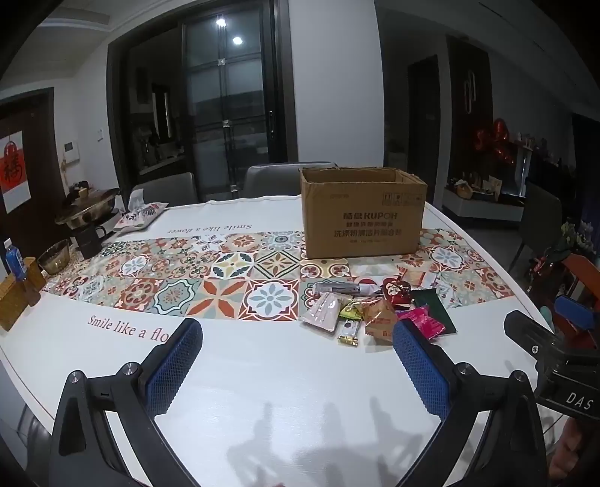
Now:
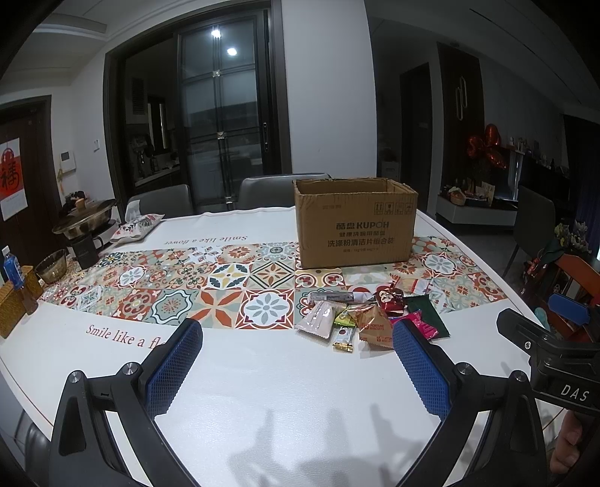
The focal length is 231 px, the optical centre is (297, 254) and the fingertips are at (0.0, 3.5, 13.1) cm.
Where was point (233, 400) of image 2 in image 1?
[233, 394]
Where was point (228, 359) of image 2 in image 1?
[230, 351]
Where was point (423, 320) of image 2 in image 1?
[430, 315]
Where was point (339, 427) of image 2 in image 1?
[338, 422]
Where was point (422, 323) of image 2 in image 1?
[429, 318]
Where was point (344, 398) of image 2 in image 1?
[345, 393]
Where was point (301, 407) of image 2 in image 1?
[302, 401]
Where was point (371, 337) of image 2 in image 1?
[377, 331]
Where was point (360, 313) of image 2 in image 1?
[366, 306]
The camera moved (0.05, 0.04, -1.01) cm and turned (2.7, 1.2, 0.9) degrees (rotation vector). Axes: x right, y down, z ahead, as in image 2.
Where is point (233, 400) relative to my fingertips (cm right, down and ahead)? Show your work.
Same point in image 1: (233, 394)
Lens distortion: too large to triangulate
Depth by eye ≈ 22.3 cm
Right of the camera ≈ -7.4 cm
Down from the camera ≈ 17.0 cm
From the fingertips = (right, down, depth) - fingertips = (-7.4, 17.0, 22.3) - (0.0, 3.5, 13.1) = (-7.4, 13.5, 9.2) cm
Is that point where the fingertips would close? no
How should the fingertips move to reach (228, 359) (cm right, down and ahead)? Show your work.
Same point in image 1: (230, 351)
Lens distortion: too large to triangulate
Depth by eye ≈ 27.8 cm
Right of the camera ≈ -9.2 cm
Down from the camera ≈ 14.0 cm
From the fingertips = (right, down, depth) - fingertips = (-9.2, 14.0, 27.8) - (0.0, 3.5, 13.1) = (-9.2, 10.5, 14.7) cm
Is that point where the fingertips would close? no
